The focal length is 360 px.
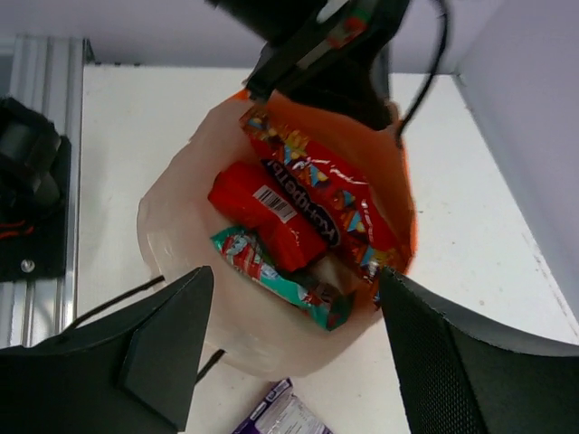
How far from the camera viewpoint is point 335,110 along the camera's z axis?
239mm

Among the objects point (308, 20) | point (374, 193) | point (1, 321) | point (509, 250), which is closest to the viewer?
point (308, 20)

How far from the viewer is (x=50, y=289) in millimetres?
402

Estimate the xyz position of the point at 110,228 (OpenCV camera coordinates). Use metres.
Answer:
(-0.238, 0.007, 0.452)

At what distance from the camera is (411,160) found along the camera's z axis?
2.042ft

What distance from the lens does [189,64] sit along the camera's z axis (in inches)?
25.68

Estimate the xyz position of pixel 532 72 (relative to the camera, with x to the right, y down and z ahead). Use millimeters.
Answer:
(419, -267, 624)

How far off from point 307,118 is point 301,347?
187 mm

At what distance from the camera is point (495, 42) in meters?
0.689

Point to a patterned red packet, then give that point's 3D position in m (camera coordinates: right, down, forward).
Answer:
(317, 190), at (0.017, -0.026, 0.291)

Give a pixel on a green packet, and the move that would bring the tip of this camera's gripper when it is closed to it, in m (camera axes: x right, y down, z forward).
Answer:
(280,271), offset (-0.015, 0.032, 0.212)

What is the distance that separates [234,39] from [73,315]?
50.5 centimetres

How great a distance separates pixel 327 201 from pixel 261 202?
0.306 feet

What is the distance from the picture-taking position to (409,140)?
0.645 meters

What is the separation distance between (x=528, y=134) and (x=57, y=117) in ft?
2.543

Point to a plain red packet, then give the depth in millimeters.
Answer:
(262, 212), 363 millimeters

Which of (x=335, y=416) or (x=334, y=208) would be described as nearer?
(x=334, y=208)

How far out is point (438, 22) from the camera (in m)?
0.676

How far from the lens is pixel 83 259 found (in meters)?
0.429

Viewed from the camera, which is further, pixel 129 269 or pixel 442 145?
pixel 442 145
